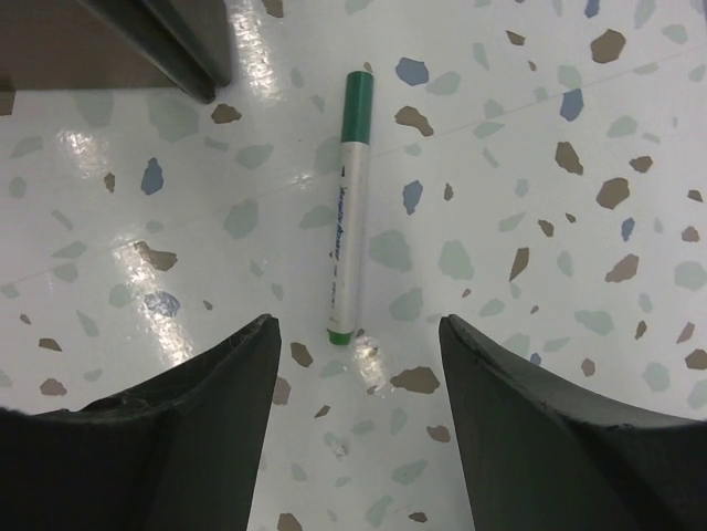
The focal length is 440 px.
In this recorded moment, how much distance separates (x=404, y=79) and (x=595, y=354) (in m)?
0.173

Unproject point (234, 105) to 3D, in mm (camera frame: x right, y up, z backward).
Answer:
(-57, 74, -192)

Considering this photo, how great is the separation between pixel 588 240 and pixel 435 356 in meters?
0.099

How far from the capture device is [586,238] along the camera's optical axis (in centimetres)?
22.2

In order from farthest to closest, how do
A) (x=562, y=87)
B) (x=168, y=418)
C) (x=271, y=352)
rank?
(x=562, y=87), (x=271, y=352), (x=168, y=418)

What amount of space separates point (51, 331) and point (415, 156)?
0.185 meters

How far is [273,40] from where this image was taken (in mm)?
190

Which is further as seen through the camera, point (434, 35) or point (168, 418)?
point (434, 35)

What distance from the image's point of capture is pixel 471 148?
0.208m

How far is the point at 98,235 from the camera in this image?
191 millimetres

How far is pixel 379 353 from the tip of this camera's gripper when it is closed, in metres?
0.071

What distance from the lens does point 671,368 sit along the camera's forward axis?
9.42 inches

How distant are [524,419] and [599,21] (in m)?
0.217

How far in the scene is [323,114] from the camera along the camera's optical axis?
0.647 feet

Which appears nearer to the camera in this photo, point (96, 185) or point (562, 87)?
point (96, 185)

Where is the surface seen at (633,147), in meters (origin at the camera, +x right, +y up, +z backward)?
(0.138, 0.063, -0.219)

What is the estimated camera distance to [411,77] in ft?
0.656

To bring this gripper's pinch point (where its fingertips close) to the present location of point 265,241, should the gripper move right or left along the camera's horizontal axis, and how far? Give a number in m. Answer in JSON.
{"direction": "left", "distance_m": 0.043}

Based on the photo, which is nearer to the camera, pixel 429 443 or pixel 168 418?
pixel 168 418

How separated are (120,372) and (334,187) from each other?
0.431 feet

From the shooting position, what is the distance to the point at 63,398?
0.199 m

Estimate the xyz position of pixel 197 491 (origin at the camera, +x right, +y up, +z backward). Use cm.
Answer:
(-3.0, -4.0, -7.8)

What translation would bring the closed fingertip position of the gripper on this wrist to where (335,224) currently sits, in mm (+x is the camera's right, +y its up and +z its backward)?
(-11, 40, -55)

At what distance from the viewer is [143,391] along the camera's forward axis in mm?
83

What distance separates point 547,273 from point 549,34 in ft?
0.379

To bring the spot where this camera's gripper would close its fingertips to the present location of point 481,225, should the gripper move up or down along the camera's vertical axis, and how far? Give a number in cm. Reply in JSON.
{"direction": "up", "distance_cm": 4.1}

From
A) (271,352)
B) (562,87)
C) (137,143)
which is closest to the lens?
(271,352)
